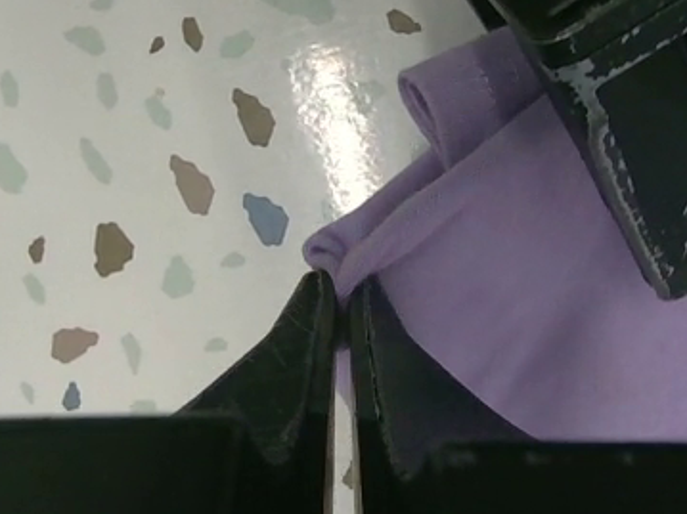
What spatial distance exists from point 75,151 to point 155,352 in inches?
2.89

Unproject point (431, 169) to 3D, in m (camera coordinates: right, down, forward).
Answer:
(0.017, -0.018, 0.149)

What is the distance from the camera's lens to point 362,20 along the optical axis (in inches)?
8.41

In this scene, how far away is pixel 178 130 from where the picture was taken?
0.237 metres

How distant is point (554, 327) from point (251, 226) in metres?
0.104

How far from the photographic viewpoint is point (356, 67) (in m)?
0.218

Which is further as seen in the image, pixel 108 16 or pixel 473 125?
pixel 108 16

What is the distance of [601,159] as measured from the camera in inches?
4.96

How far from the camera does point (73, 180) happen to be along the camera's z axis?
0.250 meters

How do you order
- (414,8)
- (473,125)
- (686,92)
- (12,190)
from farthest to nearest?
(12,190) > (414,8) > (473,125) > (686,92)

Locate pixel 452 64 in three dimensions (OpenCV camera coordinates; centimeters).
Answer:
(2.0, -3.6, 13.9)

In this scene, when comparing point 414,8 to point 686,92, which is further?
point 414,8

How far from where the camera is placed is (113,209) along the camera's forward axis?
0.821 ft

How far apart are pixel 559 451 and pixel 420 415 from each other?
0.161 ft

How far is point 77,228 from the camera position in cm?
25.5

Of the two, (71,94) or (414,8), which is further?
(71,94)

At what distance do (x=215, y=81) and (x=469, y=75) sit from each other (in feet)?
0.366

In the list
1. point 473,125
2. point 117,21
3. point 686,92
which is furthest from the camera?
point 117,21

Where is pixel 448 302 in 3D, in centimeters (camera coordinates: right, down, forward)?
(2.2, 1.0, 16.1)

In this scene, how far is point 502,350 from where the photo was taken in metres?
0.175

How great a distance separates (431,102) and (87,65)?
141mm

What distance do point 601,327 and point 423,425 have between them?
11.7cm

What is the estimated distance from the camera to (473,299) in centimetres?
16.3
